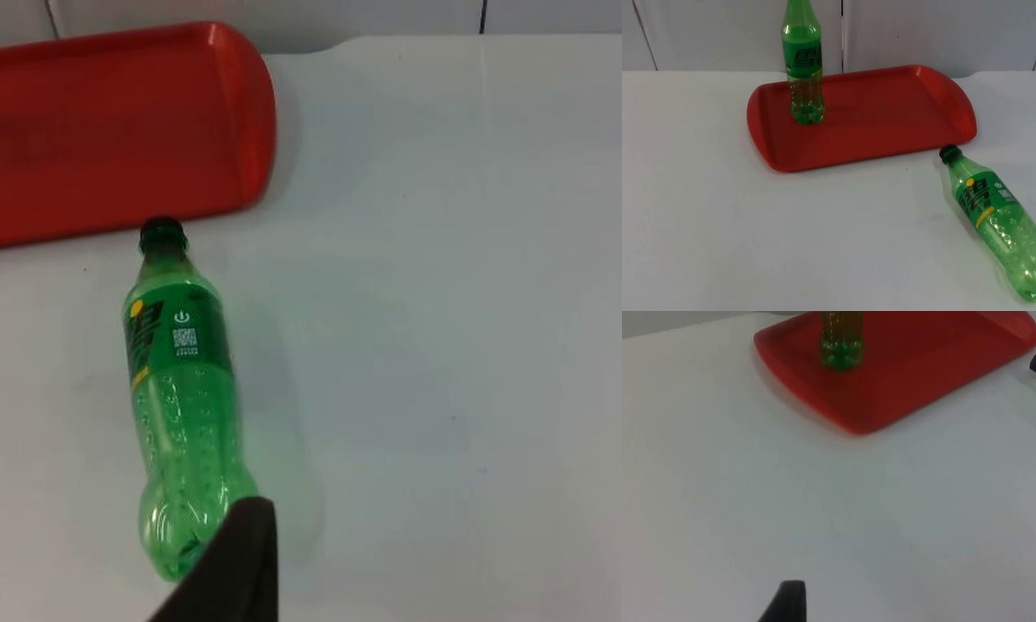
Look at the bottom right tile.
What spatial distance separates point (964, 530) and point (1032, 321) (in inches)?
14.94

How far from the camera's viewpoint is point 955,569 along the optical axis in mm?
447

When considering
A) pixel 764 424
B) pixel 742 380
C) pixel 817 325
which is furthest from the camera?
pixel 817 325

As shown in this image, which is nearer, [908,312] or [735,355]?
[735,355]

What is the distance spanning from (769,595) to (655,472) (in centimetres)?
20.6

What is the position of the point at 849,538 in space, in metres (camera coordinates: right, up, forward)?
(0.021, -0.073, 0.468)

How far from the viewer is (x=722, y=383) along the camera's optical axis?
63.2cm

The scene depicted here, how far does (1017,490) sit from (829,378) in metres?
0.276

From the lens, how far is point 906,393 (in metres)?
0.614

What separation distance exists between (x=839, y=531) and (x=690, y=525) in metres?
0.153

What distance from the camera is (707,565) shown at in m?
0.446

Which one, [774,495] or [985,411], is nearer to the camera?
[774,495]

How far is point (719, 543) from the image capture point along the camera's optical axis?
0.462 metres

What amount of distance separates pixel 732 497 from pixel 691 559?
0.083 metres

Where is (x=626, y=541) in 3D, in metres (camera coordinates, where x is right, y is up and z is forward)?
(-0.203, -0.075, 0.462)

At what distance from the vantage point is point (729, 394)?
0.616 metres

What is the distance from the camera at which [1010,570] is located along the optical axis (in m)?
0.447

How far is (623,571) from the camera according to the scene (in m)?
0.440

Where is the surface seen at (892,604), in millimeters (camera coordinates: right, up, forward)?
(57, -125, 421)

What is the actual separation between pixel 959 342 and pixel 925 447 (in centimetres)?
21.9

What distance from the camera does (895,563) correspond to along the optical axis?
1.476 feet

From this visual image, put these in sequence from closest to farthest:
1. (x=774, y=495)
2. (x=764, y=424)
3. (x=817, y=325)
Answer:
1. (x=774, y=495)
2. (x=764, y=424)
3. (x=817, y=325)

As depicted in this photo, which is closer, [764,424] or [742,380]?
[764,424]
